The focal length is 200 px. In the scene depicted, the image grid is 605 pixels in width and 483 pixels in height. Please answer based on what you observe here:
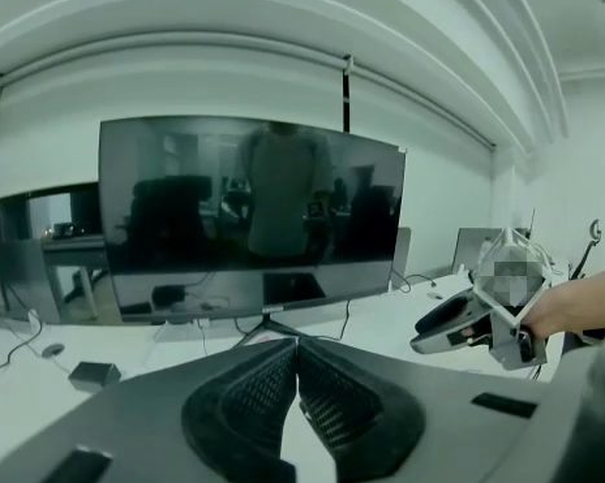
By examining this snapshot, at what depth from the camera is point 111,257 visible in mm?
260

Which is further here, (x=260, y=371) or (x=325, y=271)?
(x=325, y=271)

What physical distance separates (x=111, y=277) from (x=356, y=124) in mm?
1037

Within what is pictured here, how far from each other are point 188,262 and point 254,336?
0.253m

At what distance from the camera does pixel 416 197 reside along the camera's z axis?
105.1 cm

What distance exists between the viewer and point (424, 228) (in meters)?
1.119

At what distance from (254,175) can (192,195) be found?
110mm

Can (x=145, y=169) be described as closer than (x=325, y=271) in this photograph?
Yes

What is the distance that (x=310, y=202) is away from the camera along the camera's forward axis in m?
0.365

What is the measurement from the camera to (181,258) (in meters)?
0.306

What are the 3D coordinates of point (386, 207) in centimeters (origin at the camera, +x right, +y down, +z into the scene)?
(19.4, -7.8, 43.4)

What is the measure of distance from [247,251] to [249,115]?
60.7 centimetres

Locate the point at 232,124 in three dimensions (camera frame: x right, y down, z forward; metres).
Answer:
(-0.114, -0.195, 0.285)

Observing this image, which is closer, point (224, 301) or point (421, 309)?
point (224, 301)

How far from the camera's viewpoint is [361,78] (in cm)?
79.9

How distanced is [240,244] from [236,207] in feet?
0.212

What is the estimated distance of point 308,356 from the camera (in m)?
0.092

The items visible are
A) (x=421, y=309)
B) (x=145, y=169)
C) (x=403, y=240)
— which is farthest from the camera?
(x=403, y=240)

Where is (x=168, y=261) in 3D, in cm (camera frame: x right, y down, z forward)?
(-23.1, 3.5, 29.9)

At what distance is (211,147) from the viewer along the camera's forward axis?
0.927 feet

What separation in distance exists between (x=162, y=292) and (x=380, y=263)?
475mm

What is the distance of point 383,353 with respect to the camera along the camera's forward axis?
16.07 inches

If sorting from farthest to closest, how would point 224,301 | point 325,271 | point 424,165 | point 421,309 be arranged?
1. point 424,165
2. point 421,309
3. point 325,271
4. point 224,301
